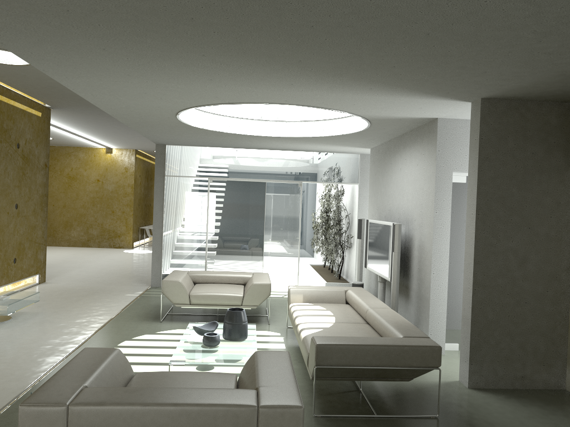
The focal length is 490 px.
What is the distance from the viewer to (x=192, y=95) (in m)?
4.91

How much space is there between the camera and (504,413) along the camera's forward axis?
4054mm

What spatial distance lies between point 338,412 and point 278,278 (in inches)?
219

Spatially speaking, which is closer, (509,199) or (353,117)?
(509,199)

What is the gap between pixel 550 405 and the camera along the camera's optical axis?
14.0 feet

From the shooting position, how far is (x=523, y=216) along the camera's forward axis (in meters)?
4.61

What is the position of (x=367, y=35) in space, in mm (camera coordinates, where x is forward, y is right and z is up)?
(3028, 507, 1091)

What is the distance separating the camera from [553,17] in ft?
8.66

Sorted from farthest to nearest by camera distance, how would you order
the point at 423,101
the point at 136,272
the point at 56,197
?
the point at 56,197, the point at 136,272, the point at 423,101

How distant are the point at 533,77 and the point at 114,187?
14.5m

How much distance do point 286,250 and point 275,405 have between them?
22.4 ft

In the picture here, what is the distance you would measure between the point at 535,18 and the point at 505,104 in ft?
6.69

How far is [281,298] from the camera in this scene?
342 inches

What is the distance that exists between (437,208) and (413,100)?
4.70 feet

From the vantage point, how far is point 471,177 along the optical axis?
185 inches

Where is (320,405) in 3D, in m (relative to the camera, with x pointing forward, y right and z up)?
(4.08, 0.29, -1.59)

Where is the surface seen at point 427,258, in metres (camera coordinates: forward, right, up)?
(5.77, 1.66, -0.52)

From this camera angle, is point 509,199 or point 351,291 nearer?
point 509,199

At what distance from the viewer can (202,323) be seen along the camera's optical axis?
5868 millimetres

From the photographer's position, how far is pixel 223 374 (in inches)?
139

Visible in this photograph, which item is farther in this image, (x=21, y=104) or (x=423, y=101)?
(x=21, y=104)

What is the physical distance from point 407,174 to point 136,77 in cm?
380

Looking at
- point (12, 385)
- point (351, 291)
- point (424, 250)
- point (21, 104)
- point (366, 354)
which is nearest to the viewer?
point (366, 354)
